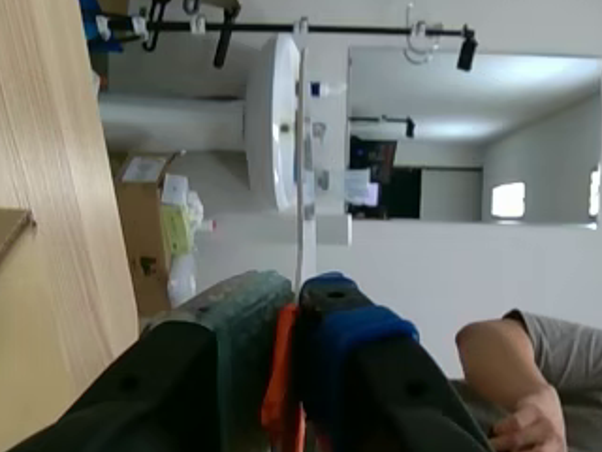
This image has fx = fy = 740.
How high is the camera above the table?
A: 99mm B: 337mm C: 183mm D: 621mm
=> C
